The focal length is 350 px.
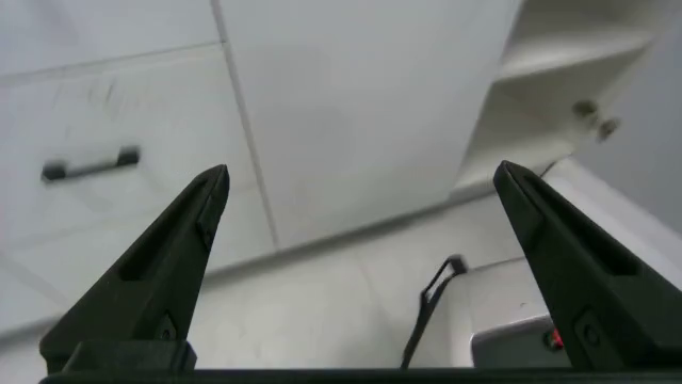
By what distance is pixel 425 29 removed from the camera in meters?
0.447

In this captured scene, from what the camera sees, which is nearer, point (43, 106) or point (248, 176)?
point (43, 106)

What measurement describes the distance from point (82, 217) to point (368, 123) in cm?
42.2

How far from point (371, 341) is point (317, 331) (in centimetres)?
11.4

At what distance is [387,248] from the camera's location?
82.7 cm

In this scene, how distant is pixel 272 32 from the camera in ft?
1.257

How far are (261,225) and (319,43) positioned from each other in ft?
1.080

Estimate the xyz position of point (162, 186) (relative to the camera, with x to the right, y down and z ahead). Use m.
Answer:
(-0.245, -0.013, 0.478)

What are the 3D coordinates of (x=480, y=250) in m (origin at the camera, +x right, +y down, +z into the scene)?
(0.333, 0.130, 0.826)

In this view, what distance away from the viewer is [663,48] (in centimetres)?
64.1

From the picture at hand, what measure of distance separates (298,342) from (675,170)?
83.0 centimetres

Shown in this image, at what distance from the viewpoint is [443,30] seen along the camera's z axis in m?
0.458

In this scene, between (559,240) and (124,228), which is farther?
(124,228)

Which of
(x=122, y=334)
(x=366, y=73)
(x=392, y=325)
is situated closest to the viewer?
(x=122, y=334)

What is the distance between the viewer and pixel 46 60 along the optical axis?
13.07 inches

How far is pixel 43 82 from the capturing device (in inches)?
13.58

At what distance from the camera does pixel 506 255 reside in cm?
81.6

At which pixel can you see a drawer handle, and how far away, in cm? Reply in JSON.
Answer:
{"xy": [92, 166], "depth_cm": 42.3}
